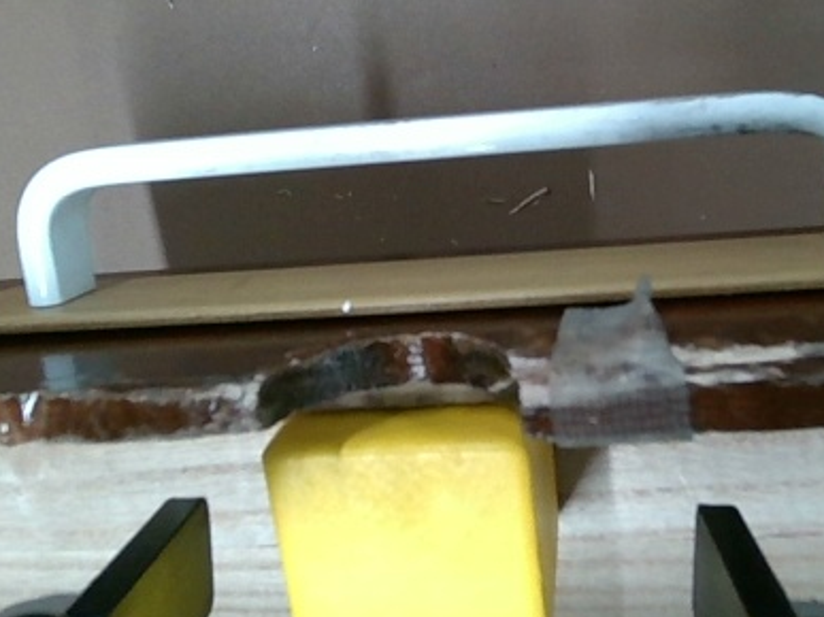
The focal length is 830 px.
<question>From the point of view of a person staring straight into this camera, is the handle toward their right or left?</question>
<answer>right</answer>
<question>To make the handle bump the yellow block @ (x=416, y=513) by a sideways shove, should the shove go leftward or rightward, as the camera sees it?</question>
<answer>rightward</answer>
